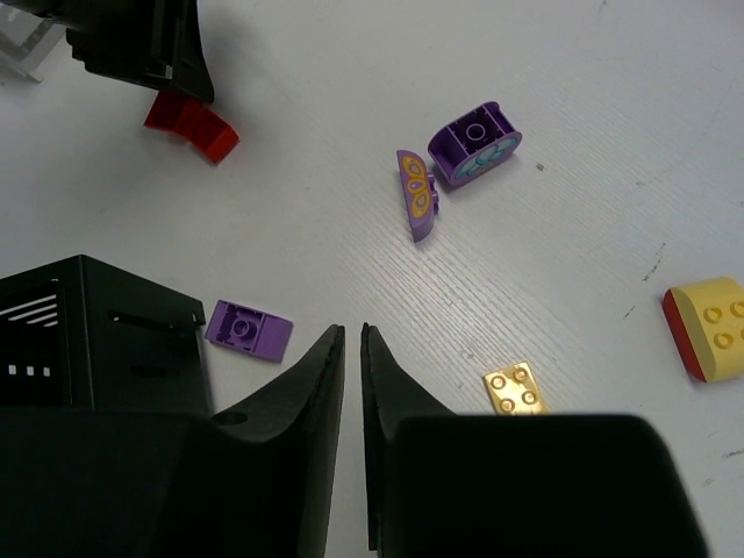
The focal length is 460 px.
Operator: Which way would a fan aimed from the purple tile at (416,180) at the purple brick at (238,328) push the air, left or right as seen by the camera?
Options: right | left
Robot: left
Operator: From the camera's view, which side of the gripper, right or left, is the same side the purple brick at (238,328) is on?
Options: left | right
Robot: left
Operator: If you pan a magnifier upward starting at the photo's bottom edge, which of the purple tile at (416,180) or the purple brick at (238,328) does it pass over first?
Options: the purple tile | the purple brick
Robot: the purple brick
